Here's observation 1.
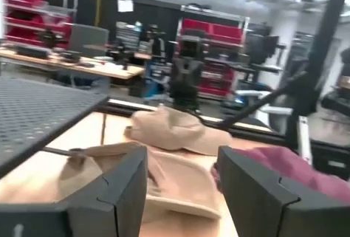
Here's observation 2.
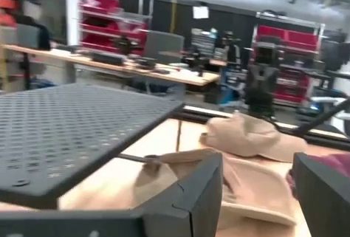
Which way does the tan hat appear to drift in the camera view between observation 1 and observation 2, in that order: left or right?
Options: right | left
right
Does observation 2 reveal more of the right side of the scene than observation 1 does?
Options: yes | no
no
